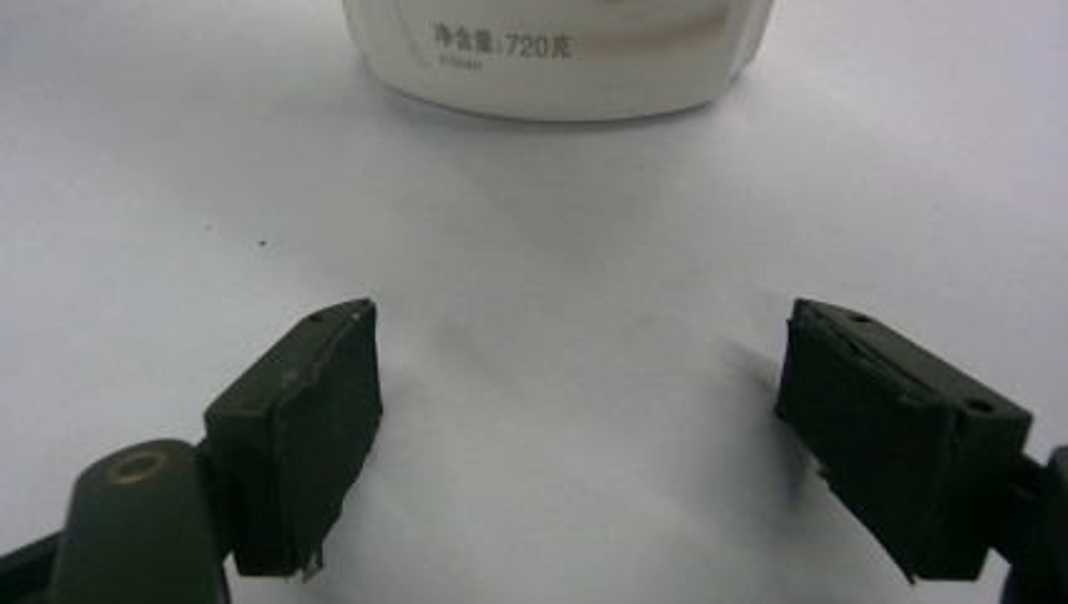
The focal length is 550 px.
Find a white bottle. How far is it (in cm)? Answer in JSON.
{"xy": [527, 59], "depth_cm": 11.6}
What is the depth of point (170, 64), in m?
0.148
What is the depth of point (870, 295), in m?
0.113
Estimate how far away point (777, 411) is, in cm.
10.2
